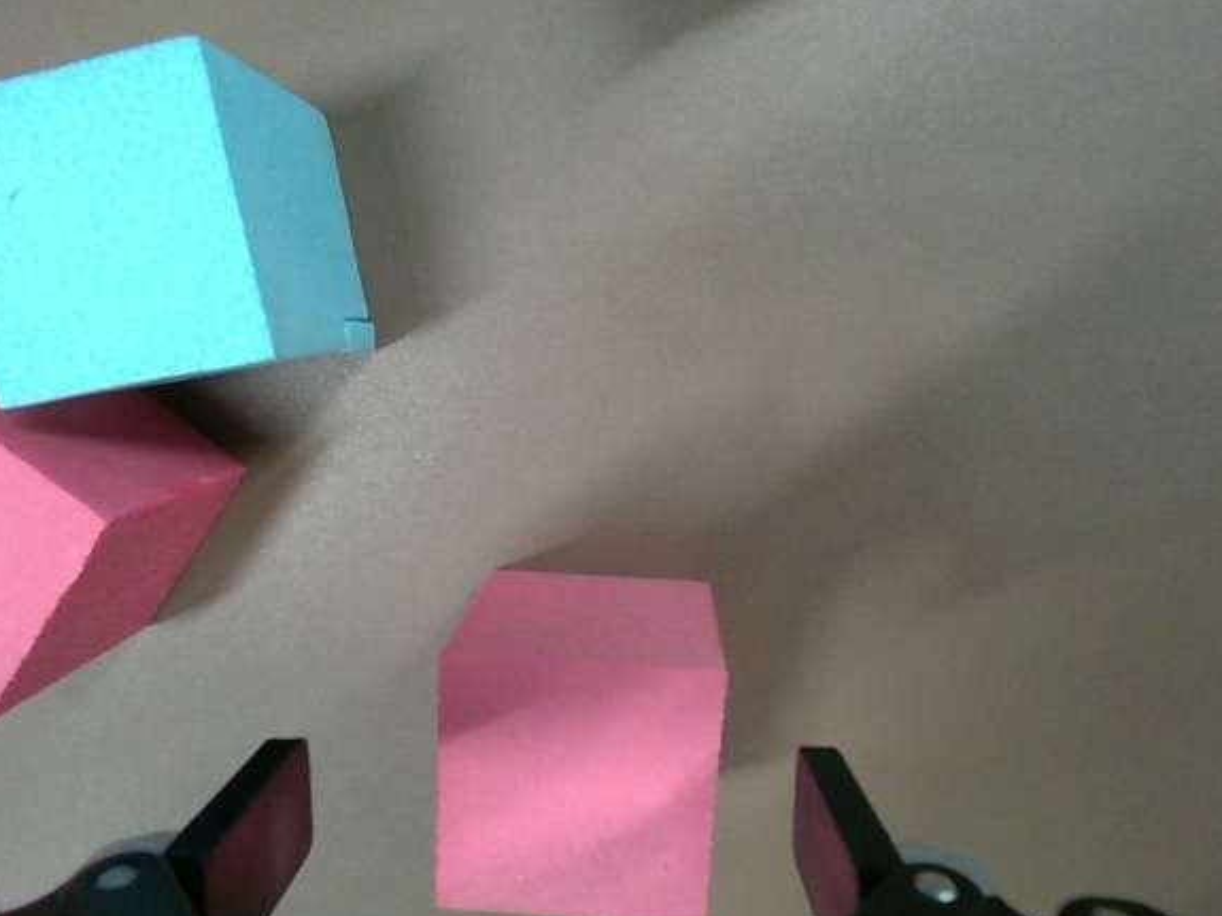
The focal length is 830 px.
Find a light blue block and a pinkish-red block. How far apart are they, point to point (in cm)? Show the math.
Light blue block: at (134, 213), depth ~ 15.3 cm
Pinkish-red block: at (583, 778), depth ~ 17.3 cm
Difference across the image ~ 14.0 cm
Depth difference = 17.3 - 15.3 = 2.0 cm
Straight-line distance = sqrt(difference across the image**2 + depth difference**2) = sqrt(14.0**2 + 2.0**2) = 14.1 cm
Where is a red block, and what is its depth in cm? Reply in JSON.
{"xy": [26, 532], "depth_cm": 16.9}
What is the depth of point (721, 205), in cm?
20.5
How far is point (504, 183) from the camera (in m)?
0.207
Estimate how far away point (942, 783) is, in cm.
23.2
